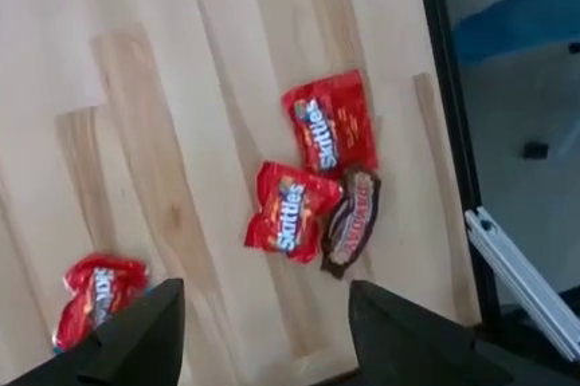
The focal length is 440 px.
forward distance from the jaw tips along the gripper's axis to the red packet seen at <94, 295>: 7 inches.
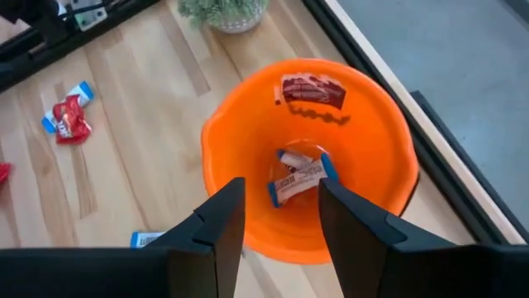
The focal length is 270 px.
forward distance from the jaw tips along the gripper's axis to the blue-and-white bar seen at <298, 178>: 7 inches.
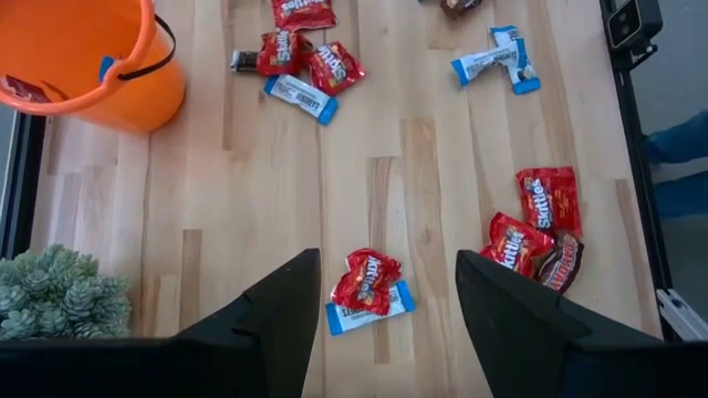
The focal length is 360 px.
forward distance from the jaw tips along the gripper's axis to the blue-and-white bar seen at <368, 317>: 9 inches.
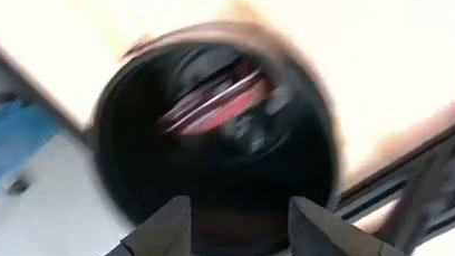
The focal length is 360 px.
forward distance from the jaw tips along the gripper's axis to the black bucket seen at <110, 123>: 5 inches.
